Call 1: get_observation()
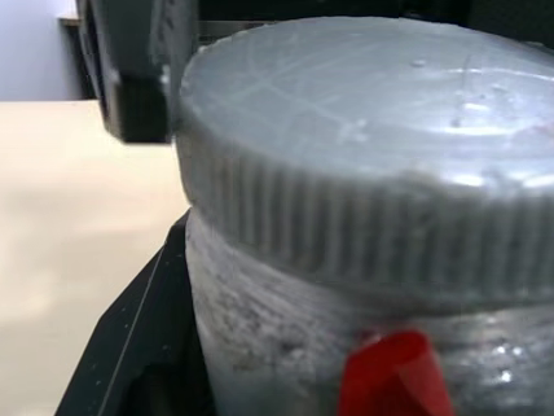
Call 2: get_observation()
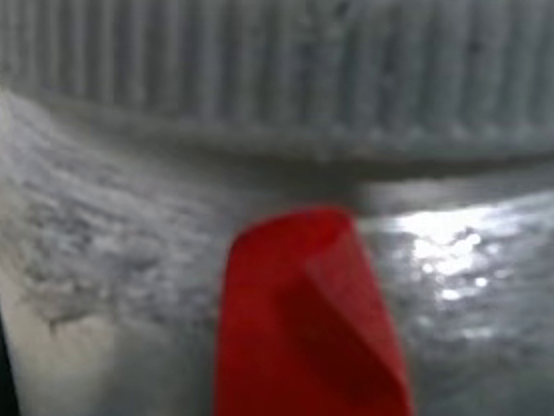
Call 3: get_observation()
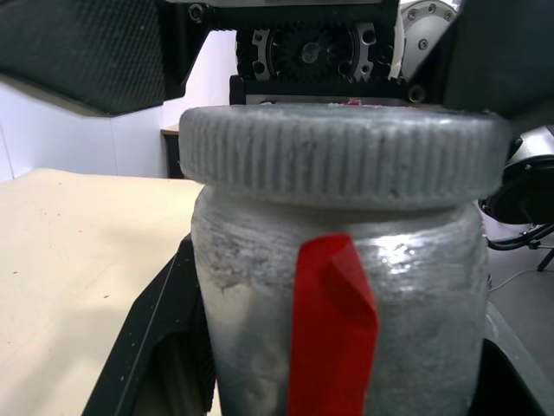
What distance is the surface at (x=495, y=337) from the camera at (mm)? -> Relative to the camera, the surface at (x=495, y=337) sits at a depth of 63mm.
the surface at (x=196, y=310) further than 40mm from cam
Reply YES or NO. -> YES
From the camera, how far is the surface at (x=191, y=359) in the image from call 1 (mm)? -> Looking through the camera, the surface at (x=191, y=359) in the image from call 1 is about 66mm away.
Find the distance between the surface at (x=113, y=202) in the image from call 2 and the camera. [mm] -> The camera is separated from the surface at (x=113, y=202) in the image from call 2 by 57mm.
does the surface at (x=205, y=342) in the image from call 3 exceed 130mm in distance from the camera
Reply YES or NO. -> NO
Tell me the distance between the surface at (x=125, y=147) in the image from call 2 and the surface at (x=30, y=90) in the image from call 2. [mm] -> The actual distance between the surface at (x=125, y=147) in the image from call 2 and the surface at (x=30, y=90) in the image from call 2 is close to 8mm.
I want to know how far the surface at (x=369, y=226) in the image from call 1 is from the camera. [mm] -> The photo places the surface at (x=369, y=226) in the image from call 1 at a depth of 53mm.
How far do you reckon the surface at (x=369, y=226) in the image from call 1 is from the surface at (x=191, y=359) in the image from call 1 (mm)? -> As the crow flies, the surface at (x=369, y=226) in the image from call 1 to the surface at (x=191, y=359) in the image from call 1 is 29mm.
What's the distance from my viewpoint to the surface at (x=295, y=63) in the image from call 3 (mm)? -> In camera coordinates, the surface at (x=295, y=63) in the image from call 3 has a depth of 119mm.
